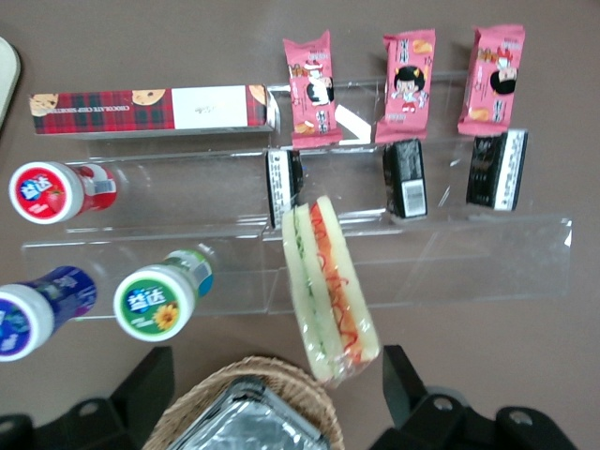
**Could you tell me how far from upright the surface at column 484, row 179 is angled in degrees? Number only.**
8

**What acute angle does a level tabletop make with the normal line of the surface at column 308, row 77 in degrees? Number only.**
87

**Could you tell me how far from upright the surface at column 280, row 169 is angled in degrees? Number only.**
86

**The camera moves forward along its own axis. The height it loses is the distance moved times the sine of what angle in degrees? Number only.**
82

